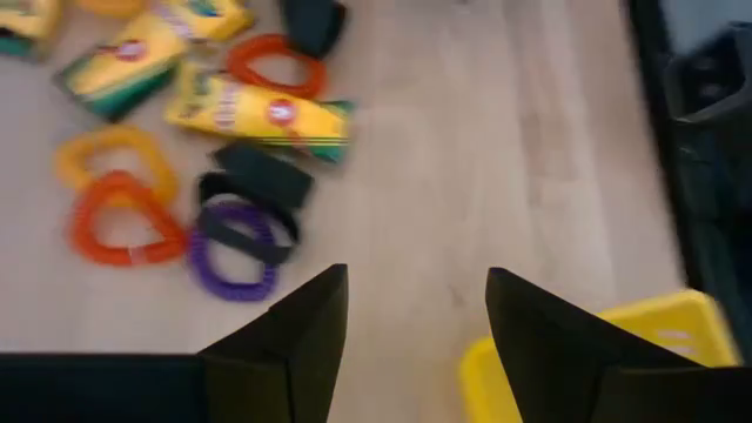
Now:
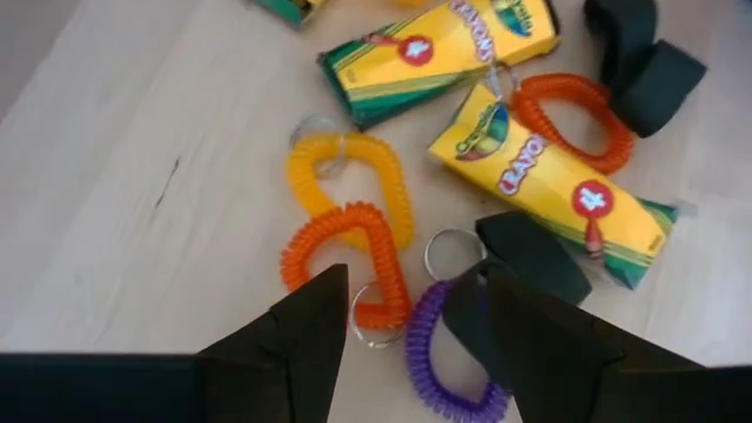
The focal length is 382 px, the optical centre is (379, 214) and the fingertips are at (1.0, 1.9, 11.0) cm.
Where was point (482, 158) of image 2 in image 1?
[200, 111]
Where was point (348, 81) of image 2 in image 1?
[77, 89]
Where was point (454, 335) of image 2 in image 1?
[227, 245]
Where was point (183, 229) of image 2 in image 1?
out of view
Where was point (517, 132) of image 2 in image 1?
[216, 85]
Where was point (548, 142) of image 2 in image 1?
[247, 85]
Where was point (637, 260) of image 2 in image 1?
[331, 143]
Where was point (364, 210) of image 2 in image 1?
[115, 177]
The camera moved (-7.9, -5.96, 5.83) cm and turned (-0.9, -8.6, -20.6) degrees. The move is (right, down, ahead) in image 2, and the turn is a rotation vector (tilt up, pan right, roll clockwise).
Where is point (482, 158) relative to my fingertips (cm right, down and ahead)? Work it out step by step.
Same point in image 1: (200, 111)
Lens distortion: small
Without the rotation = (200, 111) rotated by (0.9, 8.6, 20.6) degrees = (309, 66)
Disparity in x = 309 - 482 = -173 px
Pixels from centre = 309 - 379 = -70 px
Depth = (focal length · move right - pixels from centre · move ahead) / disparity = (382 · (-7.9) - (-70) · 5.83) / (-173) = (-3017.8 - (-408.1)) / (-173) = -2609.7 / (-173) = 15.1 cm
Right of the camera = (x - centre x) · depth / focal length = (482 - 379) · 15.1 / 382 = 4.1 cm
Down from the camera = (y - centre y) · depth / focal length = (158 - 214) · 15.1 / 382 = -2.2 cm
From the fingertips = (right, down, depth) - fingertips = (4.1, -2.2, 15.1) - (1.0, 1.9, 11.0) = (3.1, -4.1, 4.1) cm
Between the fingers? no
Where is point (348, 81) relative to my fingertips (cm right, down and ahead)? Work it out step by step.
Same point in image 1: (77, 89)
Lens distortion: small
Without the rotation = (77, 89) rotated by (0.9, 8.6, 20.6) degrees = (215, 13)
Disparity in x = 215 - 348 = -133 px
Pixels from centre = 215 - 379 = -164 px
Depth = (focal length · move right - pixels from centre · move ahead) / disparity = (382 · (-7.9) - (-164) · 5.83) / (-133) = (-3017.8 - (-956.12)) / (-133) = -2061.68 / (-133) = 15.5 cm
Right of the camera = (x - centre x) · depth / focal length = (348 - 379) · 15.5 / 382 = -1.3 cm
Down from the camera = (y - centre y) · depth / focal length = (81 - 214) · 15.5 / 382 = -5.4 cm
From the fingertips = (right, down, depth) - fingertips = (-1.3, -5.4, 15.5) - (1.0, 1.9, 11.0) = (-2.3, -7.3, 4.5) cm
Between the fingers? no
